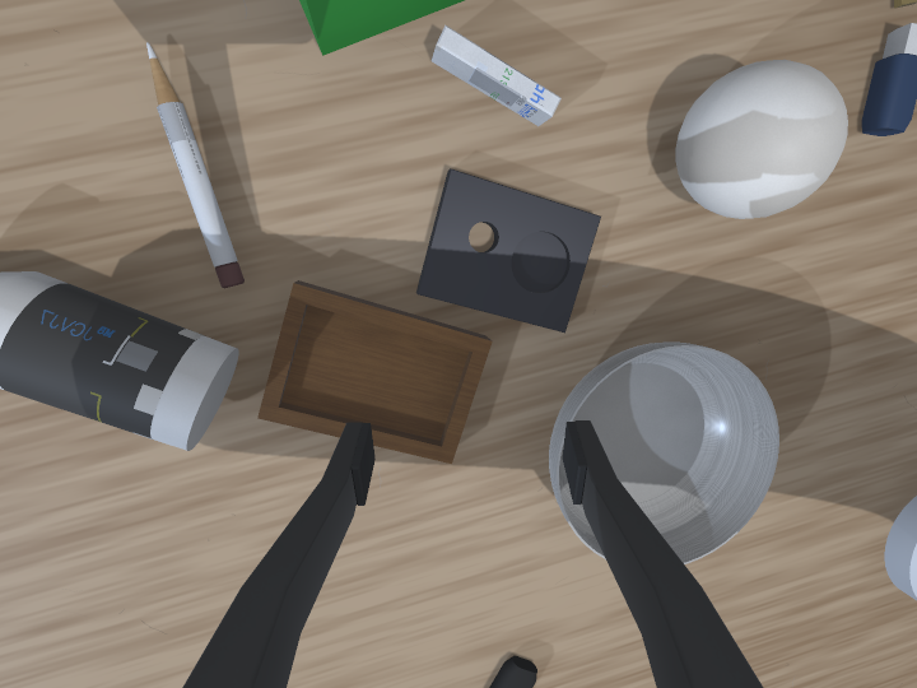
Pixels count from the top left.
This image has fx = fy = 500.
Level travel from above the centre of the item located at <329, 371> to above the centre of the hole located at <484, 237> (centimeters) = 8.8
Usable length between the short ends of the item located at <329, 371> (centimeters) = 8.4
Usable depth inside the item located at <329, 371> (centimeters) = 0.8
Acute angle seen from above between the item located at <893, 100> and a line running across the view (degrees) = 84
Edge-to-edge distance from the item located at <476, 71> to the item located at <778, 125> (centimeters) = 6.0
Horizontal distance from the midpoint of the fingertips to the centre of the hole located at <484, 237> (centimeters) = 6.9
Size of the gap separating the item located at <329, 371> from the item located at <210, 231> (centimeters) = 2.3
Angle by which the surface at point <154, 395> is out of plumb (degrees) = 84
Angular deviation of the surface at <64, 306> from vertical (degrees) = 33
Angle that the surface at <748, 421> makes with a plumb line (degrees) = 19
